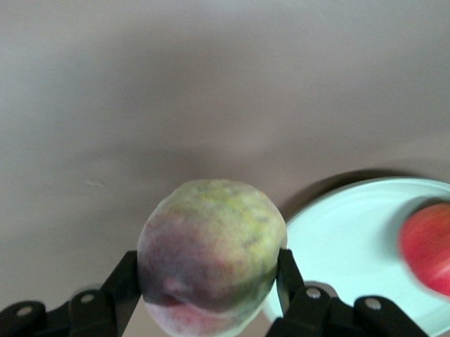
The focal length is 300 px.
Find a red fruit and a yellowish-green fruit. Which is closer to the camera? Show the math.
Red fruit: pixel (442, 249), depth ≈ 21.2 cm
Yellowish-green fruit: pixel (212, 256), depth ≈ 12.0 cm
Compare the depths: 12.0 < 21.2
Answer: yellowish-green fruit
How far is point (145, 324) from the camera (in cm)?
35.6
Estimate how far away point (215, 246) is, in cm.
12.2
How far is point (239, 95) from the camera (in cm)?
24.5
